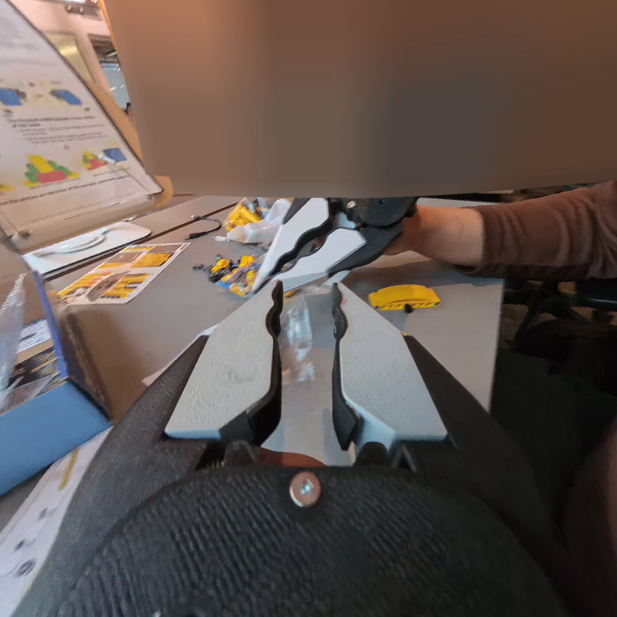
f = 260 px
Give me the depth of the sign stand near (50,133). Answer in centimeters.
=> Roughly 40.0 centimeters from the viewpoint.
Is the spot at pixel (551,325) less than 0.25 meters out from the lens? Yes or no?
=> no
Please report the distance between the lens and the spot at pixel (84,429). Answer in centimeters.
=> About 18.4 centimeters.
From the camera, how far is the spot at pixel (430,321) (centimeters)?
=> Approximately 26.2 centimeters.
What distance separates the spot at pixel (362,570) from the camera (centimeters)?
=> 4.0 centimeters from the camera.
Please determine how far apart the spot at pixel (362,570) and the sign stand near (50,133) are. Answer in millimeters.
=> Roughly 625 millimeters.
